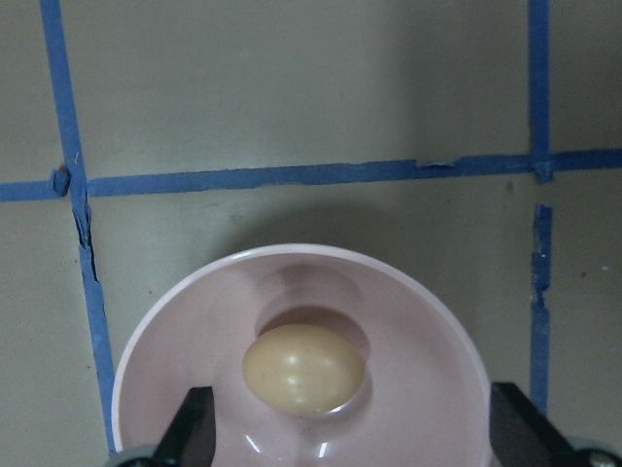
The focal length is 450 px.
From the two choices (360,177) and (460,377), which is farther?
(360,177)

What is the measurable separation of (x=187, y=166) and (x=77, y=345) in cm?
11.8

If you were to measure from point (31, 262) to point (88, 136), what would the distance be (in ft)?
0.247

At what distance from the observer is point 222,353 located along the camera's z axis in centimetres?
23.3

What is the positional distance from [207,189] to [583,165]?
0.625ft

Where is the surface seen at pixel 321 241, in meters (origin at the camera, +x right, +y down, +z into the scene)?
(0.004, 0.003, 0.236)

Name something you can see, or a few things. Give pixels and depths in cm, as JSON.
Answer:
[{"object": "egg", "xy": [302, 370], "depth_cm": 20.4}]

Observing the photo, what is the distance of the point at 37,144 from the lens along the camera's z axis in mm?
230

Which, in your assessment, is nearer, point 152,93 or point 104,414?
point 152,93

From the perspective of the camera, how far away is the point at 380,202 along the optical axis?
232mm

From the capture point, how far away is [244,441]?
234mm

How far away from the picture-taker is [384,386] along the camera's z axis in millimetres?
232

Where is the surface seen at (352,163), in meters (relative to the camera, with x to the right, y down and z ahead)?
(0.020, -0.036, 0.229)

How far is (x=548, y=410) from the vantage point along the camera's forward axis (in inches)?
9.78

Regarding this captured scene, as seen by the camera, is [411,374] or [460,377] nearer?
[460,377]

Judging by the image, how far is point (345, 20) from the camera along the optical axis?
21.7 cm

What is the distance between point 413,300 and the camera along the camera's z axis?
181mm

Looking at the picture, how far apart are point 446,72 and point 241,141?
0.107 metres
